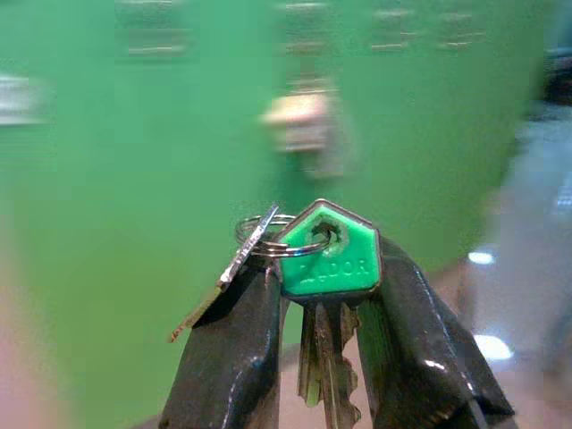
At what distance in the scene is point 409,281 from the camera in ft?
0.24

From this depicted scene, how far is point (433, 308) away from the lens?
0.223ft

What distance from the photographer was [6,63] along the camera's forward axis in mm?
169

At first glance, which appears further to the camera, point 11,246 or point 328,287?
point 11,246

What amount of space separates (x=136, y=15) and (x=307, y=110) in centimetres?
11.5

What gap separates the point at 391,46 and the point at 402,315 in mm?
293

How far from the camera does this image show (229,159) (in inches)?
10.05

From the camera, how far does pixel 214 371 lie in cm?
6.0

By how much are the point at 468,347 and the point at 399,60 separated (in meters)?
0.30

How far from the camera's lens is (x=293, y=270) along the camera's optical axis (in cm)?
7.9

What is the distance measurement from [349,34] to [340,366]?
0.26 m

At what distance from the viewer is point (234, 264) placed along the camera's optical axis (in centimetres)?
7.5

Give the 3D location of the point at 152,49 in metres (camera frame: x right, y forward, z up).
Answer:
(-0.077, 0.202, 0.094)

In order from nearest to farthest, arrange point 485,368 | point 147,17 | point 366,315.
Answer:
point 485,368 < point 366,315 < point 147,17

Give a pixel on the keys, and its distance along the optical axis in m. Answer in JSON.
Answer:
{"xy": [326, 259], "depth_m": 0.078}

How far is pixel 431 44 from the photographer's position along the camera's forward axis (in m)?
0.33

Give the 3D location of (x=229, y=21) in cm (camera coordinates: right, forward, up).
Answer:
(-3.7, 22.0, 11.9)

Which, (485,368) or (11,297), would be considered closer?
(485,368)
